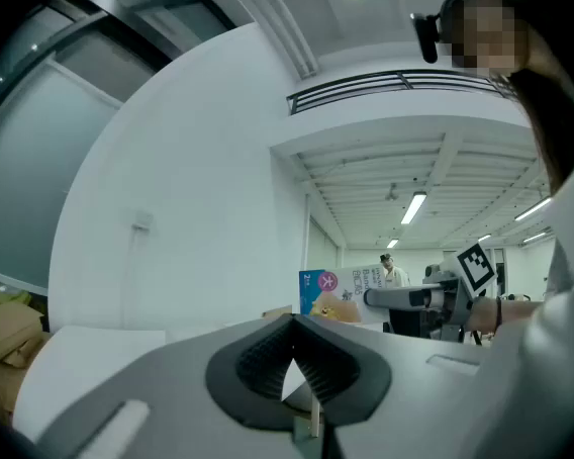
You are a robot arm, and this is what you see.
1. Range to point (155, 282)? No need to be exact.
59 cm
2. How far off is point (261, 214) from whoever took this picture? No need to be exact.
141 cm
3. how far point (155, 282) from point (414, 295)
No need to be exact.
94 cm
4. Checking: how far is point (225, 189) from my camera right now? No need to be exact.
105 cm
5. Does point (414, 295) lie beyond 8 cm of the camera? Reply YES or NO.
YES
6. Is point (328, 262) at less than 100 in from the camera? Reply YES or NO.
NO
